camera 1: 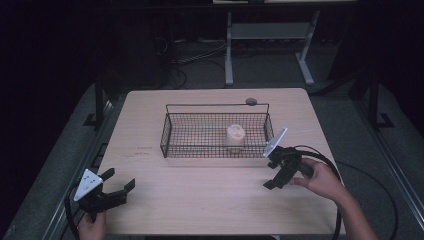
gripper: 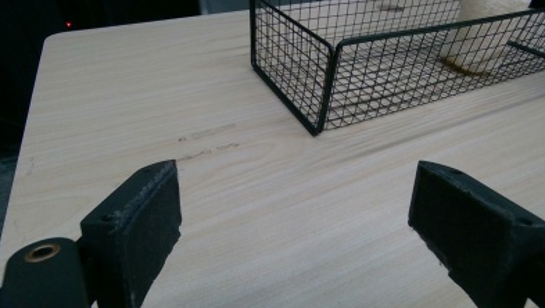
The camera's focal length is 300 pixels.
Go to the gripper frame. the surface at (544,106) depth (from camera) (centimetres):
30.6
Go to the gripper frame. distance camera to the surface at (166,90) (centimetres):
31.9
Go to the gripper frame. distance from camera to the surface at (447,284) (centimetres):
16.9
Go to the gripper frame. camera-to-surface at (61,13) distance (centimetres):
112.8
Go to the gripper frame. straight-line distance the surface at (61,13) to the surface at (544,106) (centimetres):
143.5
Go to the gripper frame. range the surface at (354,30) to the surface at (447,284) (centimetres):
37.7
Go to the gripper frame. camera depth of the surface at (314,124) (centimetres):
27.6
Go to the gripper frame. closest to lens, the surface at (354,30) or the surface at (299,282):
surface at (299,282)
